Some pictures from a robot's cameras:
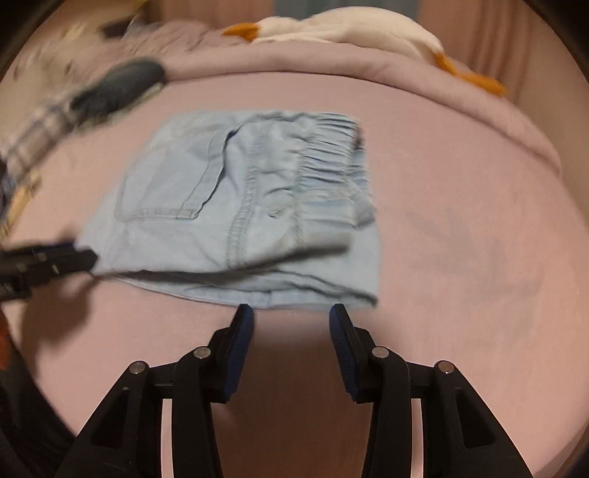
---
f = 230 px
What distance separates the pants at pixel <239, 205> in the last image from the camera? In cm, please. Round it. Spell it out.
thirteen centimetres

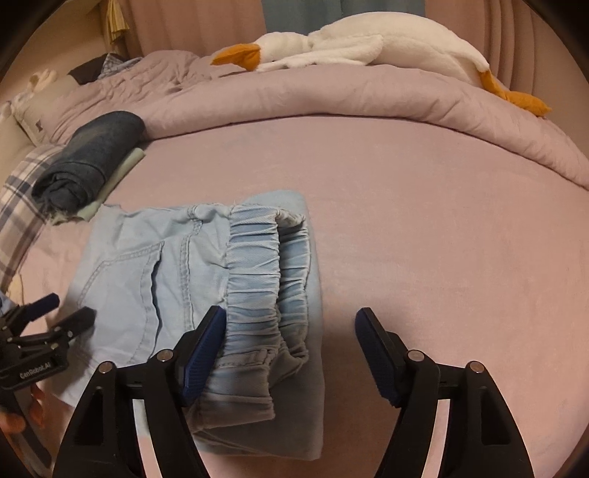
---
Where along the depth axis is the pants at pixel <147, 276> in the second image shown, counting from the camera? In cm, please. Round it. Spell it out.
fourteen centimetres

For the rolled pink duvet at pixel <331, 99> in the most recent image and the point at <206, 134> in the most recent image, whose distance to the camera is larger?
the point at <206, 134> in the most recent image

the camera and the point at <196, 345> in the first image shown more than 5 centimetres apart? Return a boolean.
true

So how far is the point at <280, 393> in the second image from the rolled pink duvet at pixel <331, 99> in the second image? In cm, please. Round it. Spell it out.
thirty-six centimetres

